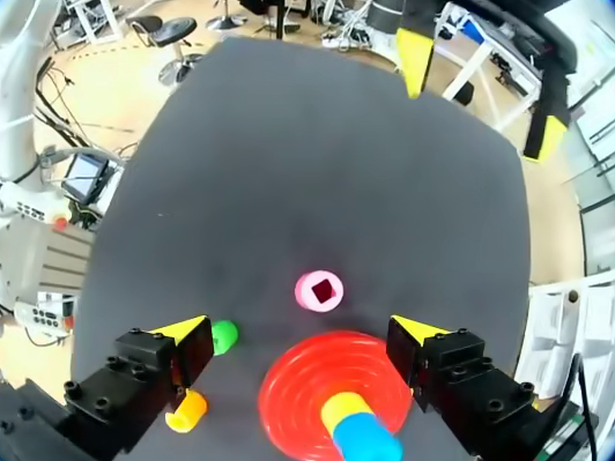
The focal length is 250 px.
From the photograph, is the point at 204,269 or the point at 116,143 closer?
the point at 204,269

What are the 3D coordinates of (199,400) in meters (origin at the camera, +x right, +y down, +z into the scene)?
(-0.115, 0.180, 0.194)

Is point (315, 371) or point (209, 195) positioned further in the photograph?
point (209, 195)

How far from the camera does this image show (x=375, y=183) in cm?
29.0

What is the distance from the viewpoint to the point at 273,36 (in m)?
1.378

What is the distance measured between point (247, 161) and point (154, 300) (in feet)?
0.644

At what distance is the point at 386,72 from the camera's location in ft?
1.180

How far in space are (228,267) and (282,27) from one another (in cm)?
176.3

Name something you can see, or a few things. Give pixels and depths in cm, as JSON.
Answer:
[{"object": "pink cylinder", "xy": [320, 291], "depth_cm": 20.4}, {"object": "green cylinder", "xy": [223, 336], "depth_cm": 18.8}]

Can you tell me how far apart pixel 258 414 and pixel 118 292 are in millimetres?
214

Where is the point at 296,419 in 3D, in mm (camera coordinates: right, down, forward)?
(-11, 189, 190)

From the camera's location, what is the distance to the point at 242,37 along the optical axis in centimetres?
34.7

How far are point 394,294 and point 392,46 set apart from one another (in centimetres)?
191.8

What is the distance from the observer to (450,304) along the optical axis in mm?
260

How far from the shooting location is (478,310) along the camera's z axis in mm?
262

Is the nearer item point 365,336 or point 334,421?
point 334,421

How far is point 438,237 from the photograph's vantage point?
282 millimetres

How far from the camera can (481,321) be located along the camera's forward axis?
0.258 m
